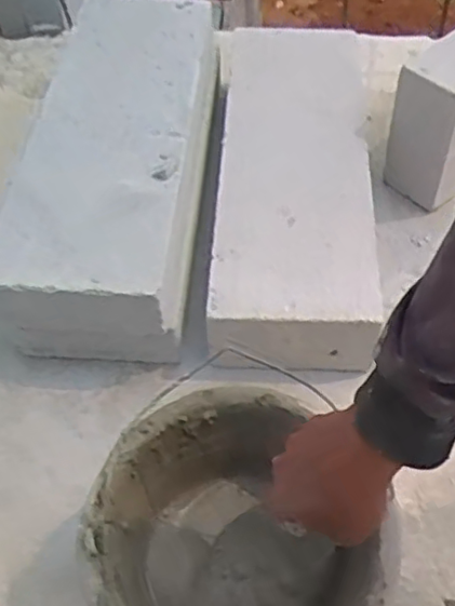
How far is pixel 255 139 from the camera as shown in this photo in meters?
0.974

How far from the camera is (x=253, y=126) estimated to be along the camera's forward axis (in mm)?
996

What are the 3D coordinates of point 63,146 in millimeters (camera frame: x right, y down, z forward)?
(-198, -189, 869)

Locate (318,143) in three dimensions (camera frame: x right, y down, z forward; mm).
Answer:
(135, -236, 1032)

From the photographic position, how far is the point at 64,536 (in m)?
0.719

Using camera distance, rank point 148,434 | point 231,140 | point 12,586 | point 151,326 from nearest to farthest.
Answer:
1. point 148,434
2. point 12,586
3. point 151,326
4. point 231,140

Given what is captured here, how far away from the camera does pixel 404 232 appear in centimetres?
96.8

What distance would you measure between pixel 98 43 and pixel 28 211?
0.330 meters

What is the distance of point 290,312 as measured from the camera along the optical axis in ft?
2.515

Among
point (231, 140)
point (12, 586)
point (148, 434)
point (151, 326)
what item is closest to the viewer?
point (148, 434)

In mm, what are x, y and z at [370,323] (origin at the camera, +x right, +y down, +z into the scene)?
(158, 23, 760)

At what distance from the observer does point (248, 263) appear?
31.84 inches

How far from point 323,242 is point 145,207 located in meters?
0.216

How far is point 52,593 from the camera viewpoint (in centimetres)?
68.1

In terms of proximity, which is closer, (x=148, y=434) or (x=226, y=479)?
(x=148, y=434)

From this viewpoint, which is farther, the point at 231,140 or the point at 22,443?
the point at 231,140

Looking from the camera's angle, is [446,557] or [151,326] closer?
[446,557]

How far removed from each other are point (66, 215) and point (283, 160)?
31.1cm

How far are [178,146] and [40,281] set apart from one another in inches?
10.41

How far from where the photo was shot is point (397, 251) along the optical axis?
37.41 inches

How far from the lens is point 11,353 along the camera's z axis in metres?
0.843

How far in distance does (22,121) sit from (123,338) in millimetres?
486

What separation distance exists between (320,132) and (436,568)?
679 millimetres
